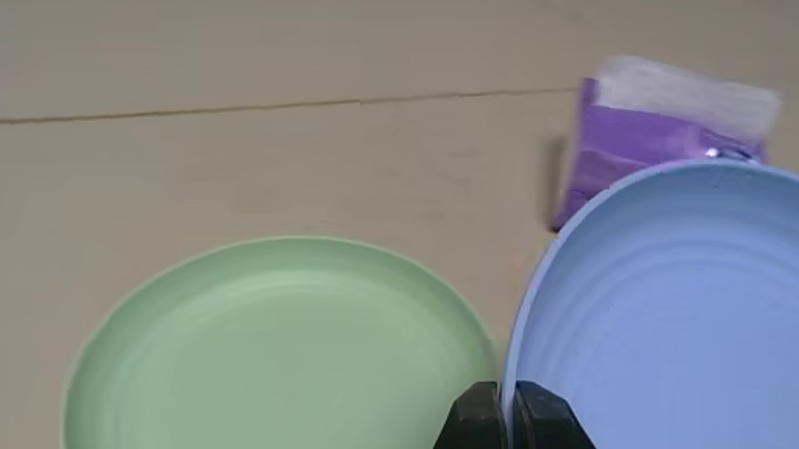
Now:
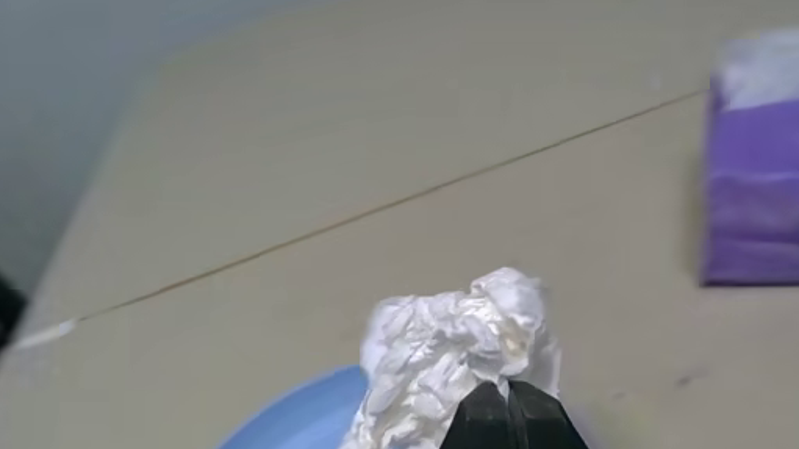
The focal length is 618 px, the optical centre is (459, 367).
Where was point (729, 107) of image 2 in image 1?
[597, 103]
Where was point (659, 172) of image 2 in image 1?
[522, 141]
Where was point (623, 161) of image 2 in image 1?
[495, 125]
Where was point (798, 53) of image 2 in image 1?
[649, 80]
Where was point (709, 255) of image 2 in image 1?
[561, 208]
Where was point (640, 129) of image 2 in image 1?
[509, 103]
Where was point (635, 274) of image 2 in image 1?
[503, 213]
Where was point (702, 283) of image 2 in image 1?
[550, 228]
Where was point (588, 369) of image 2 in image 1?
[467, 276]
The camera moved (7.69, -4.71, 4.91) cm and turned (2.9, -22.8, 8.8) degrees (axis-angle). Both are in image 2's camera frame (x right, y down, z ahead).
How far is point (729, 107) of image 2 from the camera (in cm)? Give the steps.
In image 1: (597, 103)
Lens distortion: small
Corrected for the turn = (597, 103) rotated by (-2.9, 22.8, -8.8) degrees = (838, 55)
Parallax in x = 838 - 729 = 109 px
Pixels from centre = 838 - 459 = 379 px
Depth = (focal length * move right - pixels from centre * move ahead) / parallax = (618 * 7.69 - 379 * 4.91) / 109 = (4752.42 - 1860.89) / 109 = 2891.53 / 109 = 26.5 cm
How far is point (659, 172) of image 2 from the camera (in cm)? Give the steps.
In image 1: (522, 141)
Lens distortion: small
Corrected for the turn = (522, 141) rotated by (-2.9, 22.8, -8.8) degrees = (752, 124)
Parallax in x = 752 - 659 = 93 px
Pixels from centre = 752 - 459 = 293 px
Depth = (focal length * move right - pixels from centre * move ahead) / parallax = (618 * 7.69 - 293 * 4.91) / 93 = (4752.42 - 1438.63) / 93 = 3313.79 / 93 = 35.6 cm
